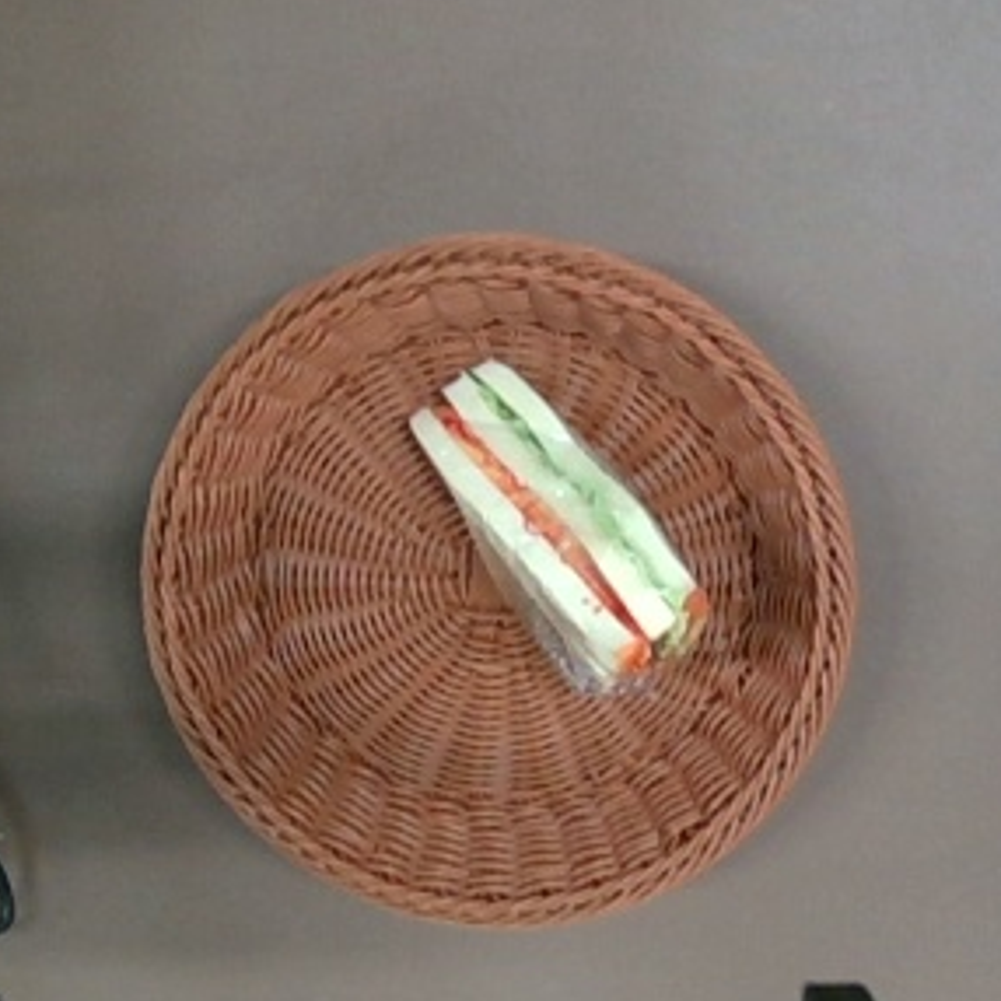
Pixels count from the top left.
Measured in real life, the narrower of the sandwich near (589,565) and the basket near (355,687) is the sandwich.
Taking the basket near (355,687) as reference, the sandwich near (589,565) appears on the right side in the photo.
